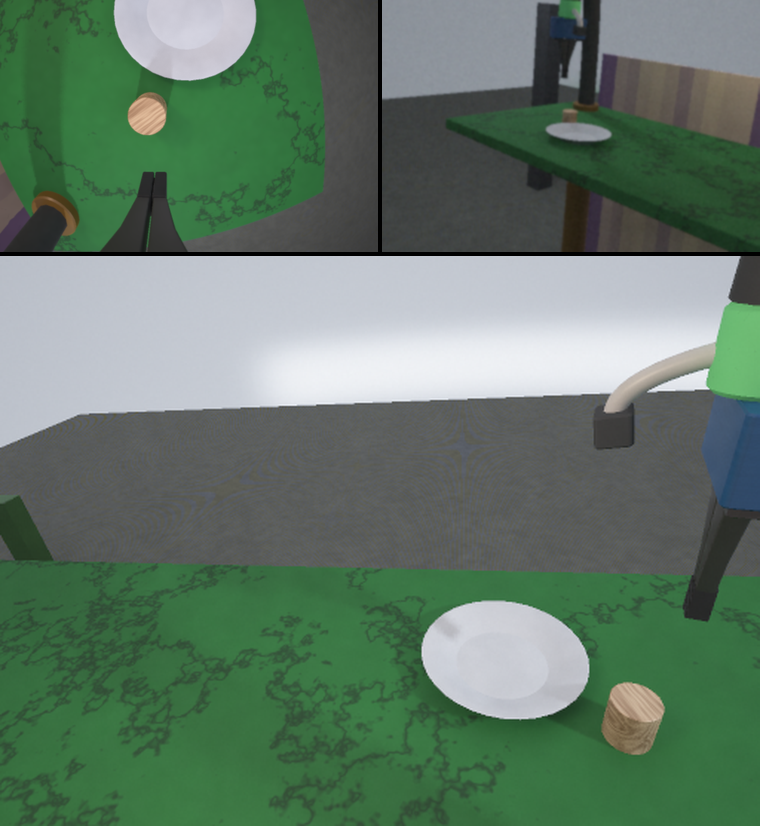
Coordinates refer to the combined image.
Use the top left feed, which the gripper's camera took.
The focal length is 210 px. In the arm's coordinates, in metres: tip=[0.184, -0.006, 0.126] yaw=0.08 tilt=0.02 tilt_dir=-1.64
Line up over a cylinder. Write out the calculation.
Cylinder: pixel (148, 114)
Going straight down, the gripper lands at: (162, 125)
Offset right in the picture ≈ -0.013 m
Offset up in the picture ≈ 0.026 m
Picture right, in the arm's axes = (cos(yaw), sin(yaw)) = (cos(0.08), sin(0.08)) = (0.997, 0.080)
Picture up, in the arm's axes = (-sin(yaw), cos(yaw)) = (-0.080, 0.997)
Move = offset right × picture right + offset up × picture up = -0.013 × (0.997, 0.080) + 0.026 × (-0.080, 0.997) = (-0.015, 0.025) m
Target = tip + move = (0.184, -0.006) + (-0.015, 0.025) = (0.169, 0.019) m
Distance to move = √((-0.015)² + 0.025²) = 0.029 m
Lined up before moving (within 0.02 m)? 0.029 ≥ 0.02, so no
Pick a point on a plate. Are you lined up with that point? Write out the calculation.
Plate: pixel (185, 13)
Going straight down, the gripper lands at: (162, 125)
Offset right in the picture ≈ 0.028 m
Offset up in the picture ≈ 0.143 m
Picture right, in the arm's axes = (cos(yaw), sin(yaw)) = (cos(0.08), sin(0.08)) = (0.997, 0.080)
Picture up, in the arm's axes = (-sin(yaw), cos(yaw)) = (-0.080, 0.997)
Move = offset right × picture right + offset up × picture up = 0.028 × (0.997, 0.080) + 0.143 × (-0.080, 0.997) = (0.016, 0.145) m
Target = tip + move = (0.184, -0.006) + (0.016, 0.145) = (0.200, 0.139) m
Distance to move = √(0.016² + 0.145²) = 0.146 m
Lined up (within 0.02 m)? 0.146 ≥ 0.02, so no
